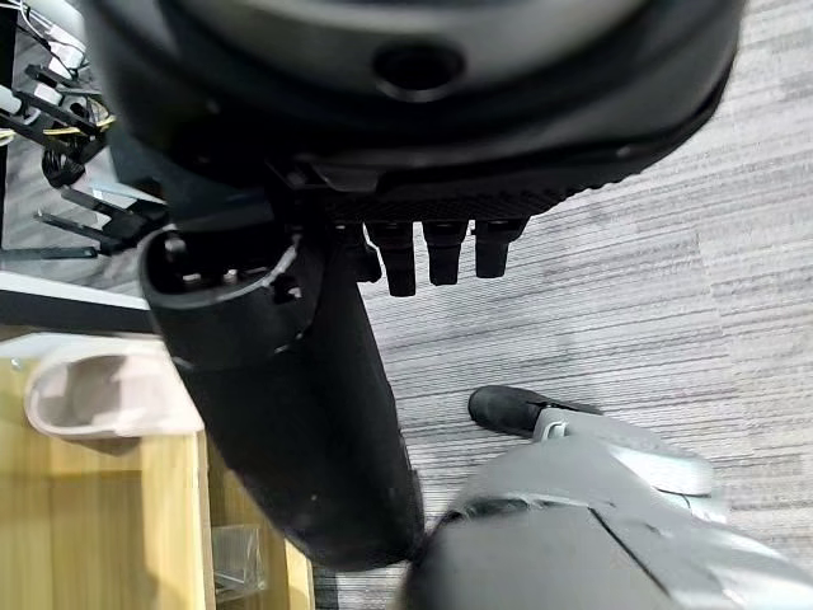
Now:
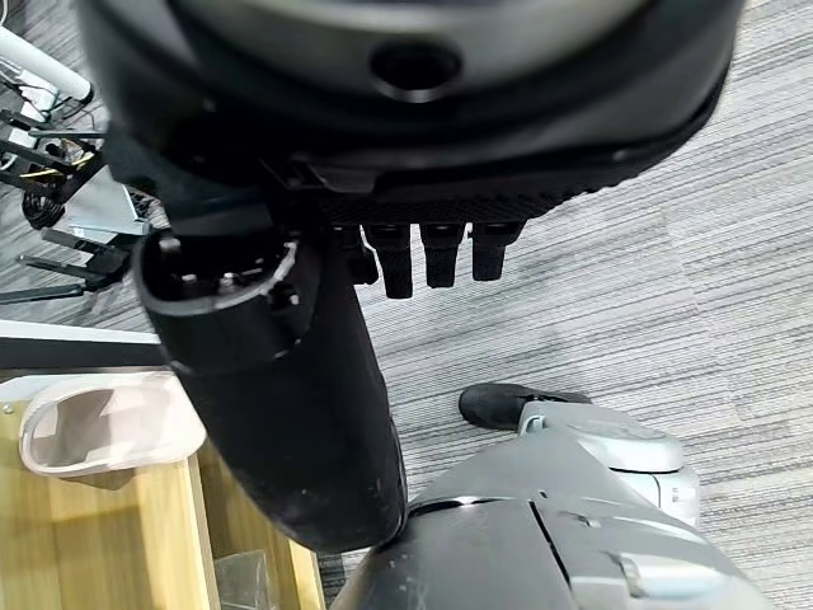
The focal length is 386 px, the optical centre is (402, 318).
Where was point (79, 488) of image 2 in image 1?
[81, 449]
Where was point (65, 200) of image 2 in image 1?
[86, 160]
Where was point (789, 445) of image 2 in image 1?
[797, 481]
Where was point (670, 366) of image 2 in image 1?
[687, 387]
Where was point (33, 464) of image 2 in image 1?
[38, 422]
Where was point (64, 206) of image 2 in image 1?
[84, 167]
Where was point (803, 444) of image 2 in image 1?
[810, 481]
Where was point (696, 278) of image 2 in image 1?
[724, 301]
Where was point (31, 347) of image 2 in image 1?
[50, 303]
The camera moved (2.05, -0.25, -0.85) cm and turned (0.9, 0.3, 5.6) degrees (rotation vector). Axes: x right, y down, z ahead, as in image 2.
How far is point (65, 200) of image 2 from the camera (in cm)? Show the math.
Match in image 1: (86, 160)
Lens distortion: small
With the camera's turn undone = (86, 160) rotated by (-0.9, -0.3, -5.6) degrees = (71, 198)
Shift in x = 71 - 65 = 6 px, too small to triangulate
Depth ≈ 83.8 cm
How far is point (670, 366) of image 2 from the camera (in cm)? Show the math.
Match in image 1: (687, 387)
Lens distortion: small
With the camera's turn undone = (687, 387) rotated by (-0.9, -0.3, -5.6) degrees = (690, 365)
Shift in x = 690 - 670 = 20 px
Pixels from centre = 690 - 402 = 288 px
Depth = (focal length · move right - pixels from centre · move ahead) / shift = (386 · 2.05 - 288 · (-0.85)) / 20 = (791.3 - (-244.8)) / 20 = 1036.1 / 20 = 51.8 cm
